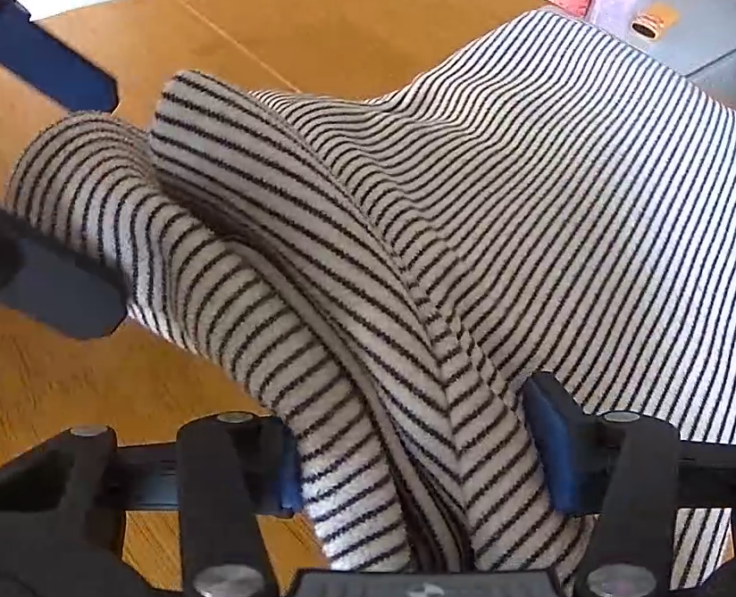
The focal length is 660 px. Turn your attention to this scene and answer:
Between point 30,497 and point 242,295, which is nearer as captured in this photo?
point 30,497

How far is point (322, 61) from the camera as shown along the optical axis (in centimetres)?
34.2

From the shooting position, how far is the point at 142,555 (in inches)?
5.80

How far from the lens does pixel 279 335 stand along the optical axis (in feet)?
0.465

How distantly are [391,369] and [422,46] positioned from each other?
0.301 m

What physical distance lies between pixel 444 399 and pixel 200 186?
2.94 inches

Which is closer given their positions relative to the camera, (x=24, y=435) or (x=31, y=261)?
(x=31, y=261)

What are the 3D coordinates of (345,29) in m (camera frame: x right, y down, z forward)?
(-0.015, -0.159, 0.375)

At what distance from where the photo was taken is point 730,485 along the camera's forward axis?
79 millimetres

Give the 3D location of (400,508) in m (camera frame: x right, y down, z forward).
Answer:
(0.005, 0.036, 0.112)

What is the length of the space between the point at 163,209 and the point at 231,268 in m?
0.021

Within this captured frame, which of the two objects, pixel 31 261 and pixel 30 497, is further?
pixel 31 261

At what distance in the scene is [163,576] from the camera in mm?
145

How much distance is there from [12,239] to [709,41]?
3.233 feet

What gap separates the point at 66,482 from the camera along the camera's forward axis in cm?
8.1

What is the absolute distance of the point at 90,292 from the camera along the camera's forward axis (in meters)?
0.133

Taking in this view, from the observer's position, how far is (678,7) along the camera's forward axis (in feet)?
3.025

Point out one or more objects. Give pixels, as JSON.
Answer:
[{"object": "striped garment", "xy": [553, 196]}]
